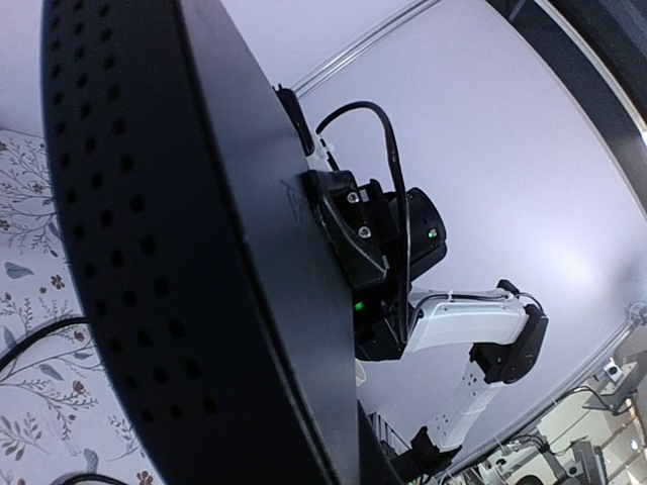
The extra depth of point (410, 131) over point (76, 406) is 57 centimeters.
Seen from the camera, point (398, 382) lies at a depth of 78 centimeters.
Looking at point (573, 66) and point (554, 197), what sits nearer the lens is point (554, 197).
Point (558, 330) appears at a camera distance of 71 centimeters.
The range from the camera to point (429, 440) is 52 centimeters.
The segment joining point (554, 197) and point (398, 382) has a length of 60 centimeters.
